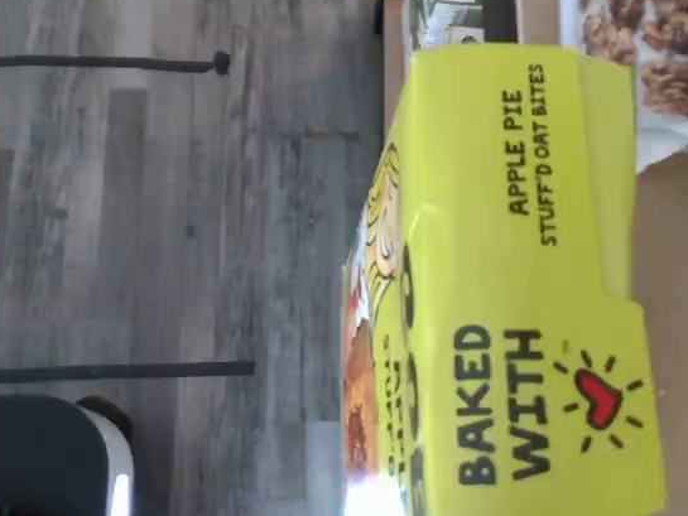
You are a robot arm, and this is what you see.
Relative to the camera, pixel column 211, row 228 sits at a depth of 107.2 cm.
In this image, the depth of pixel column 184, row 365 is roughly 101.2 cm.
Relative to the camera, pixel column 39, row 85 sits at a depth of 113.6 cm.
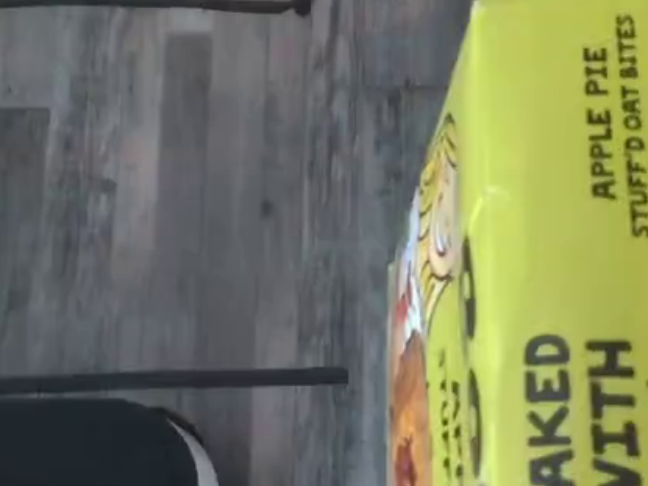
Relative to the camera, pixel column 373, row 302 sits at a depth of 104.1 cm.
In this image, the depth of pixel column 205, row 296 is roughly 105.2 cm.
Relative to the camera, pixel column 8, row 149 sits at a depth of 112.2 cm.
